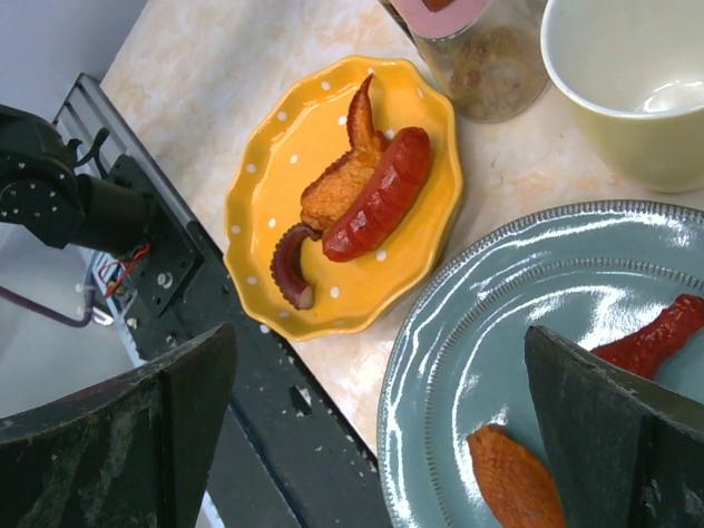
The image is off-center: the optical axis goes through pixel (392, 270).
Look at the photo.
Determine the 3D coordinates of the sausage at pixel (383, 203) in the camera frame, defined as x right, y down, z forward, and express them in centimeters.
-0.5, -3.9, 28.2

